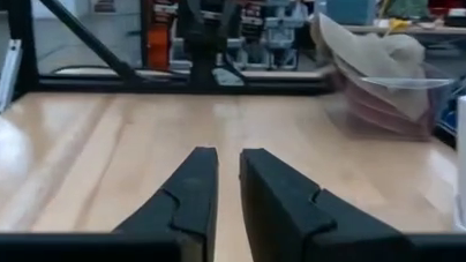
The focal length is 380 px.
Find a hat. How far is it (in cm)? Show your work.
Position in the image: (378, 61)
Edge pixels: (316, 19), (425, 87)
Apparent size = sqrt((425 - 316)**2 + (87 - 19)**2) = 128 px
Actual size ~ 18.8 cm
Depth = focal length * actual size / apparent size = 380 * 18.8 / 128 = 55.8 cm
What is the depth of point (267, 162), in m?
0.091
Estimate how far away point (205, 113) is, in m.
0.652
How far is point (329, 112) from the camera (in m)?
0.664
